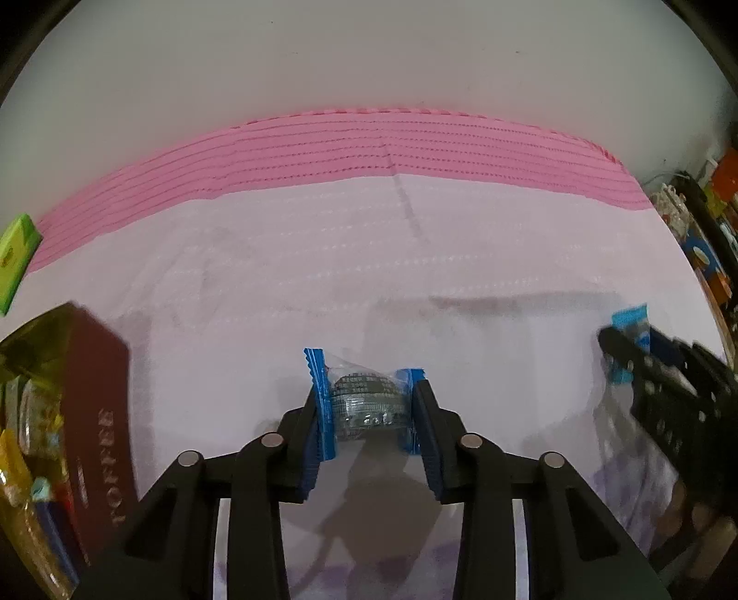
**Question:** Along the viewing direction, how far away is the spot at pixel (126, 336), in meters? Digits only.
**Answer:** 0.13

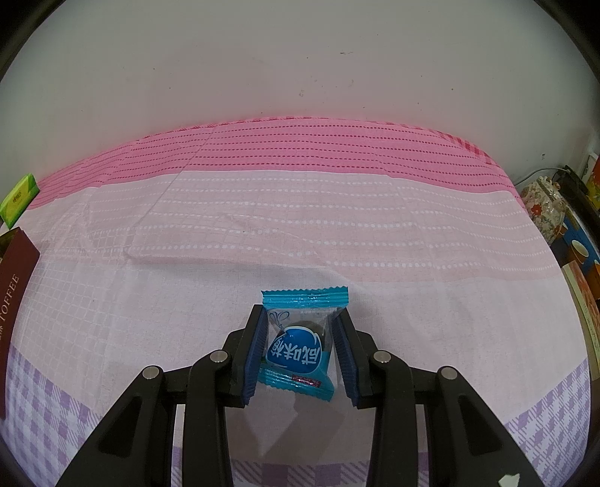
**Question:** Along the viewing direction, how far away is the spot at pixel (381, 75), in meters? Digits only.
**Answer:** 0.25

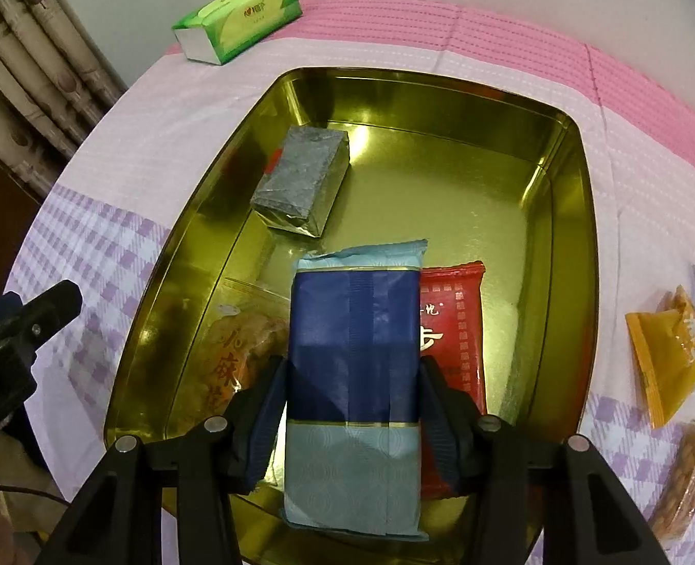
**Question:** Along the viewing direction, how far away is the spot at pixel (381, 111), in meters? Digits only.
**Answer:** 0.18

